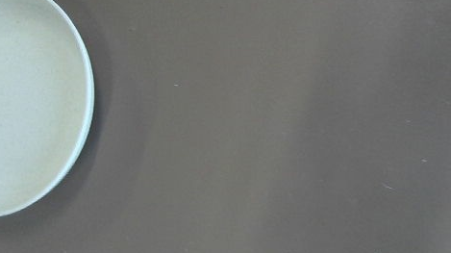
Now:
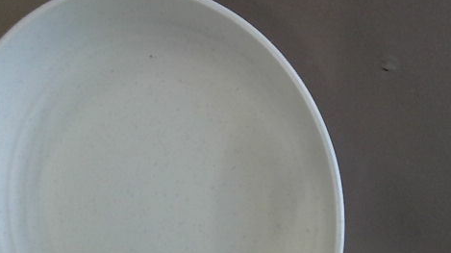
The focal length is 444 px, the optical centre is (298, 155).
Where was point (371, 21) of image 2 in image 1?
[163, 8]
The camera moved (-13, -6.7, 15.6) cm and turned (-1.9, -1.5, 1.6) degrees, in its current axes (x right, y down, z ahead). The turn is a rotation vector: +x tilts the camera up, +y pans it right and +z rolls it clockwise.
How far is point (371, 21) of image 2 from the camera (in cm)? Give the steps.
Match in image 1: (163, 8)
Lens distortion: small
Corrected for the turn = (163, 8) rotated by (1.9, 1.5, -1.6) degrees = (170, -4)
Disparity in x = 170 - 371 = -201 px
Pixels from centre = 170 - 298 = -128 px
Depth = (focal length * move right - pixels from centre * move ahead) / disparity = (444 * (-13) - (-128) * 15.6) / (-201) = (-5772 - (-1996.8)) / (-201) = -3775.2 / (-201) = 18.8 cm
